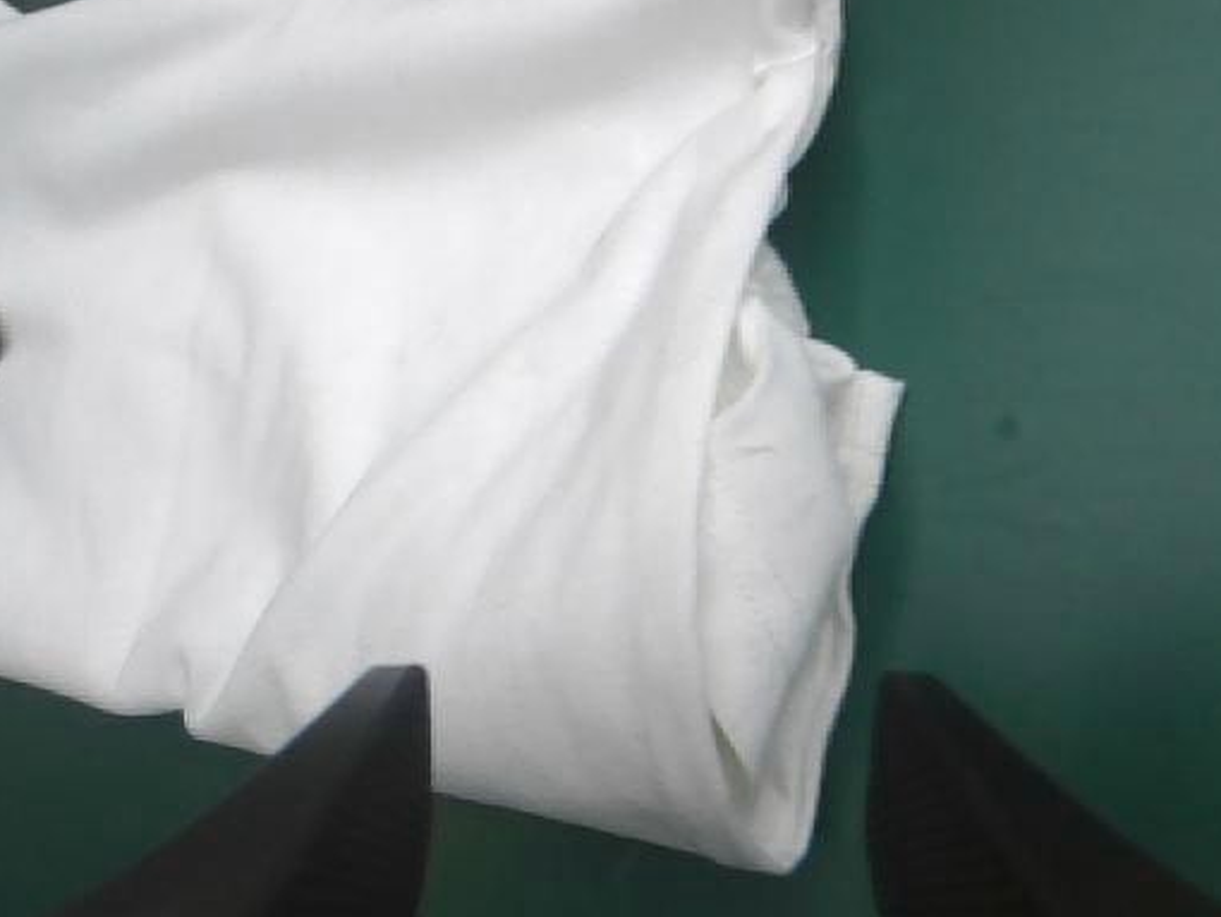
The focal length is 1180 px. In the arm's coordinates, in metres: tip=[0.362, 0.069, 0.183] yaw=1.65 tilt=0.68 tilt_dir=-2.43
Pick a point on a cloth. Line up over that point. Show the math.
Cloth: pixel (412, 355)
Where the gripper would land: (888, 710)
Offset right in the picture ≈ -0.106 m
Offset up in the picture ≈ 0.075 m
Picture right, in the arm's axes = (cos(yaw), sin(yaw)) = (cos(1.65), sin(1.65)) = (-0.079, 0.997)
Picture up, in the arm's axes = (-sin(yaw), cos(yaw)) = (-0.997, -0.079)
Move = offset right × picture right + offset up × picture up = -0.106 × (-0.079, 0.997) + 0.075 × (-0.997, -0.079) = (-0.066, -0.112) m
New position = tip + move = (0.362, 0.069) + (-0.066, -0.112) = (0.296, -0.043) m
Distance to move = √((-0.066)² + (-0.112)²) = 0.130 m
Lined up before moving (within 0.02 m)? 0.130 ≥ 0.02, so no
